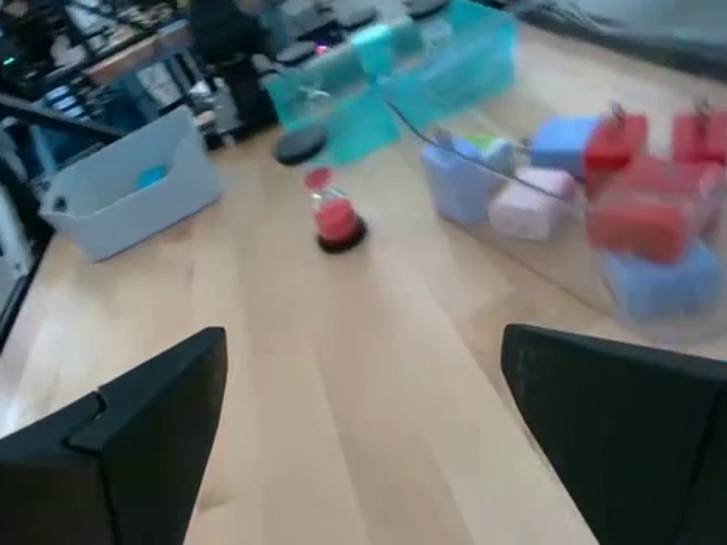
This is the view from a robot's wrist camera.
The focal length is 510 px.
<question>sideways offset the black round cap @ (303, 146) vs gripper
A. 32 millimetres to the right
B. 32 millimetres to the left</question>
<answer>B</answer>
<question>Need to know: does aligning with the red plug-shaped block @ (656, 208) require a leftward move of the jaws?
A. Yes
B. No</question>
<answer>B</answer>
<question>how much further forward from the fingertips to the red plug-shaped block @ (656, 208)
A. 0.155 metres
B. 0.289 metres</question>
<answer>A</answer>
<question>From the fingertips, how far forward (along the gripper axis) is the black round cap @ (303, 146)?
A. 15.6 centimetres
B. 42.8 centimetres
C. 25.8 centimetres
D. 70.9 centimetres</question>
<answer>B</answer>
